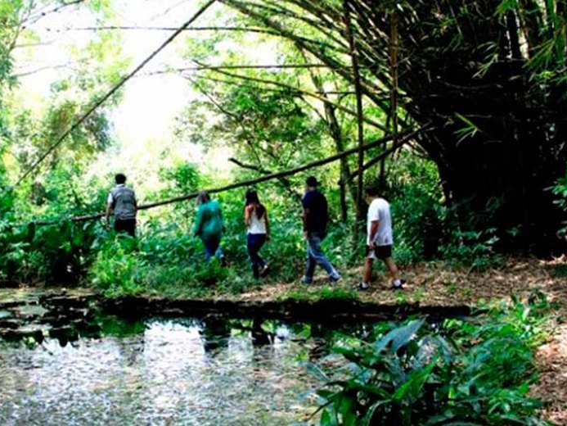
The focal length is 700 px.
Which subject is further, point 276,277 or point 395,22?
point 276,277

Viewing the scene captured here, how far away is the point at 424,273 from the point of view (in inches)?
334

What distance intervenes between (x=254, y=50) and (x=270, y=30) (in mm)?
5151

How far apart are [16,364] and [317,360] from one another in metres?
2.40

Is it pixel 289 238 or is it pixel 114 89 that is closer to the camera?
pixel 114 89

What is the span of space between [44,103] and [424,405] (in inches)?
913

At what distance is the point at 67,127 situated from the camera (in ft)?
69.1

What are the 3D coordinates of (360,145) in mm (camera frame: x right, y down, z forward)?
(909, -799, 8276)

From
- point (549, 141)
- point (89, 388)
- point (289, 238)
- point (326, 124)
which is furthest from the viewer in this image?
point (326, 124)

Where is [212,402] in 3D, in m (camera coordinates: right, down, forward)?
(-0.45, 1.21, 4.44)

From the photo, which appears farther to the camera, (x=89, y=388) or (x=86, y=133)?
(x=86, y=133)

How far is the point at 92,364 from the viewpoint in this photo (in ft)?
18.2

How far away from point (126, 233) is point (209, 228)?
1.64 m

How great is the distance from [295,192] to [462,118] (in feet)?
20.8

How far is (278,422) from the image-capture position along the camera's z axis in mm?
3969

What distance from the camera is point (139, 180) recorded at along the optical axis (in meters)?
21.8

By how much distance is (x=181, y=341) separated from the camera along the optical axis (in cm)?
648

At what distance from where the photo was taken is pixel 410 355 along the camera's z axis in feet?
11.8

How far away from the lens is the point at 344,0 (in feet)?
23.4

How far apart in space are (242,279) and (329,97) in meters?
5.28

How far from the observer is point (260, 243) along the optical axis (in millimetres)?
9207

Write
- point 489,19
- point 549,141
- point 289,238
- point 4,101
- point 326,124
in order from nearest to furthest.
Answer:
point 489,19 < point 549,141 < point 289,238 < point 326,124 < point 4,101

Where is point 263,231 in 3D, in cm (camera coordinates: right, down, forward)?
(-27, 24, 918)
